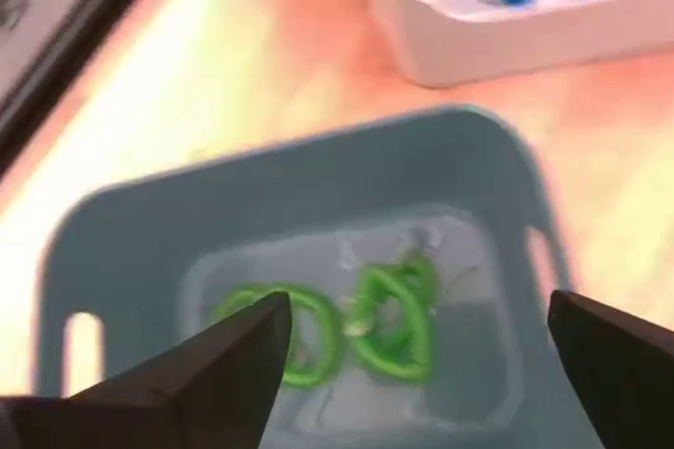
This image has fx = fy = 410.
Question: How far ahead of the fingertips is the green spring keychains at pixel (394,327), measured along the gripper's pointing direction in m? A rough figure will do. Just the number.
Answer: 0.09

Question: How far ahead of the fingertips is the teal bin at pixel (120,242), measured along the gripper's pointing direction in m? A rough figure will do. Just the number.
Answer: 0.09

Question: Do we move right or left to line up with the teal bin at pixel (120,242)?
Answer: left

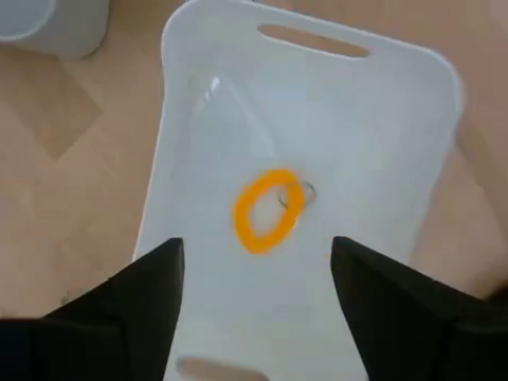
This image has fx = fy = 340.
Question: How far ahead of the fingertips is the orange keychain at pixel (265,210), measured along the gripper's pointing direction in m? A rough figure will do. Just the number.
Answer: 0.12

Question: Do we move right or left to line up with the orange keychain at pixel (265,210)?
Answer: right

